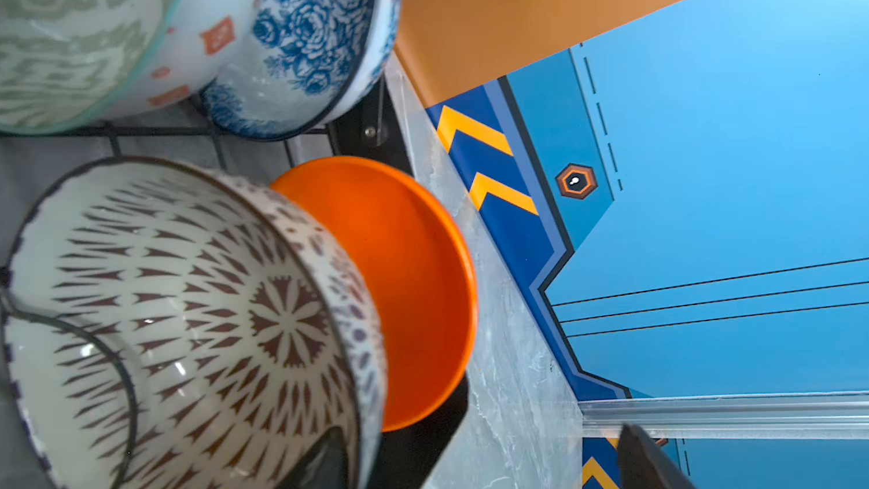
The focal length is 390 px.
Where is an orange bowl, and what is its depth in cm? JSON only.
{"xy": [399, 235], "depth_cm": 17.5}
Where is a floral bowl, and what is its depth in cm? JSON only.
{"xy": [159, 252], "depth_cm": 13.1}
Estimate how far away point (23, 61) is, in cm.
11.9
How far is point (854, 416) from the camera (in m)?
0.551
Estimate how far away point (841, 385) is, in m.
0.558
